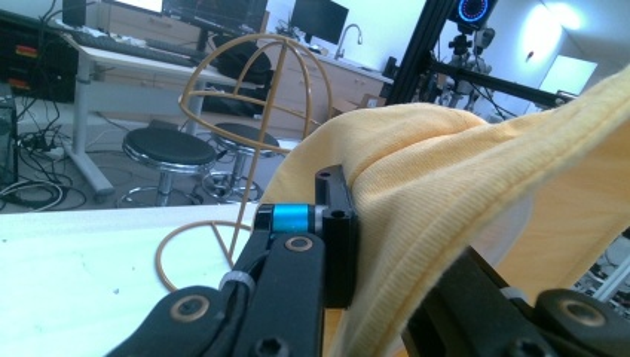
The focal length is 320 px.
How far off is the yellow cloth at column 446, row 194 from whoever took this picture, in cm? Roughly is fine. The camera is 7 cm from the yellow cloth at column 446, row 194.
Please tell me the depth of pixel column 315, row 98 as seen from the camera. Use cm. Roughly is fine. Looks like 314 cm.
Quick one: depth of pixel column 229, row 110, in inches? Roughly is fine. 112 in, roughly.
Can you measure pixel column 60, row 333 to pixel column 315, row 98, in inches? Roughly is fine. My estimate is 119 in.
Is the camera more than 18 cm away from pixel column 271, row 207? No
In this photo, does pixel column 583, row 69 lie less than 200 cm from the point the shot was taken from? No
